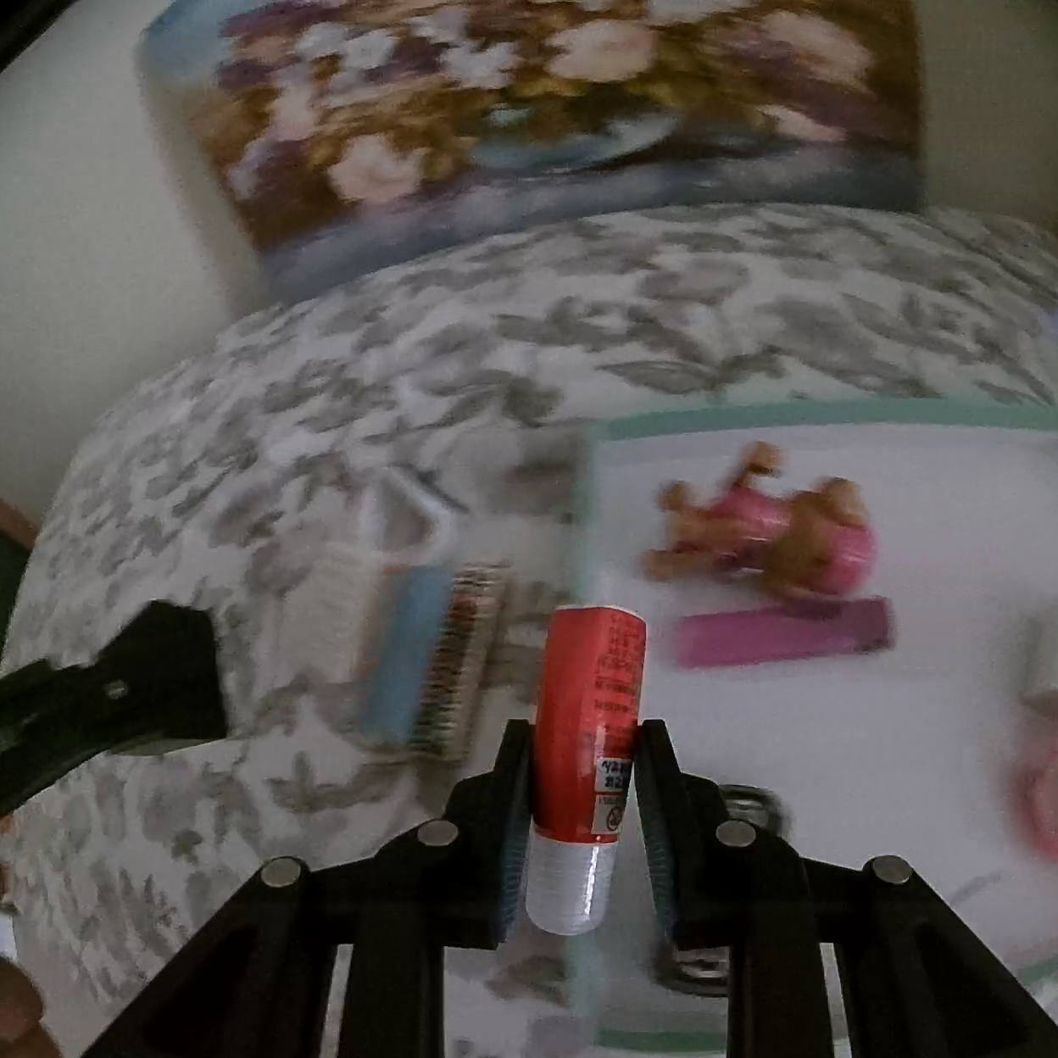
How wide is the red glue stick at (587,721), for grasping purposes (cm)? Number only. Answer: 2.1
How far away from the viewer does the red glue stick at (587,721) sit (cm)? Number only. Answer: 10.5
